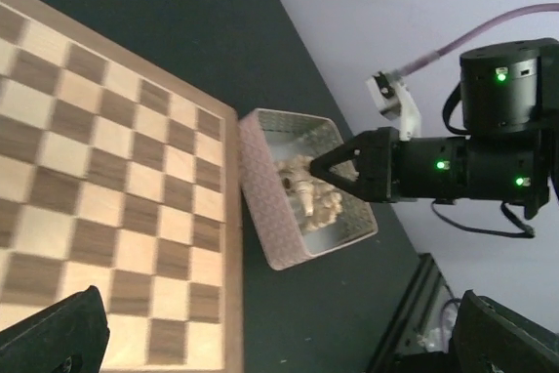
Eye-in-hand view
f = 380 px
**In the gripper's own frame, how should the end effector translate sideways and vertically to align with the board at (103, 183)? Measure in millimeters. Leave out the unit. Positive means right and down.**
-130, 47

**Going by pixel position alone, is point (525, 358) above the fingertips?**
no

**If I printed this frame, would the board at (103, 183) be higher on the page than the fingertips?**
yes

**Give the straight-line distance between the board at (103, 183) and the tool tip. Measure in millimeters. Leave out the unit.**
222

